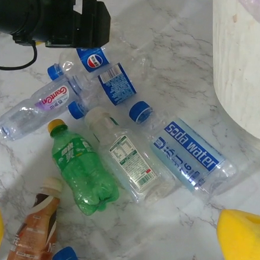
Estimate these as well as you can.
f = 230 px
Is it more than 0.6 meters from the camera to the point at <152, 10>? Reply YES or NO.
NO

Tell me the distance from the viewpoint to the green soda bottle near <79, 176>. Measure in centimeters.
approx. 30.8 centimeters

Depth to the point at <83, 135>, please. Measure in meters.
approx. 0.396 meters

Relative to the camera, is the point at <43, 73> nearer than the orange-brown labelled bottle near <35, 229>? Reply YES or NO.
NO

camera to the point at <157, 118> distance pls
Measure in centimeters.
approx. 31.9 centimeters

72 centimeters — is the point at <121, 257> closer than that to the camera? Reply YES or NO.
YES

